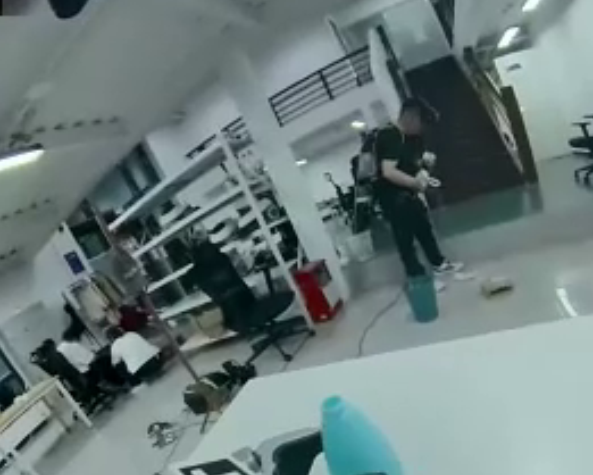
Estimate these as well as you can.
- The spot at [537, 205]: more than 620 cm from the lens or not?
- No.
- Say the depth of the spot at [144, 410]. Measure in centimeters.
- About 330.4 cm.
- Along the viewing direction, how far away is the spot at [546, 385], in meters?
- About 0.386 m.
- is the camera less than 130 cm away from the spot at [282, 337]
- No.
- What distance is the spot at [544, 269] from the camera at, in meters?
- About 2.407 m.
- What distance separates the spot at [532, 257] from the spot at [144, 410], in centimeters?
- About 419.1 cm.
